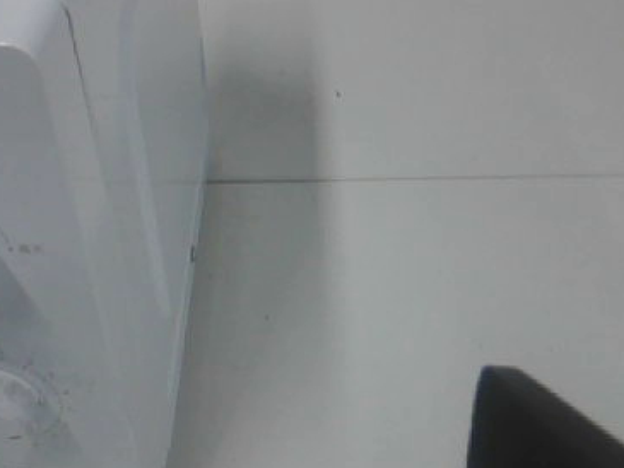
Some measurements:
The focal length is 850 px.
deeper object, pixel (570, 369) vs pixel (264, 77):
Pixel (264, 77)
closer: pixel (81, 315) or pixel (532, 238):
Pixel (81, 315)
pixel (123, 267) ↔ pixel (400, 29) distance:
435 mm
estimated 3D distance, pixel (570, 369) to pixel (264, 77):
305 mm
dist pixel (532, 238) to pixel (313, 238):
124 mm
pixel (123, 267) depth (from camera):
292 mm
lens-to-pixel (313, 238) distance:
505 mm
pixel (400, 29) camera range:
669 mm
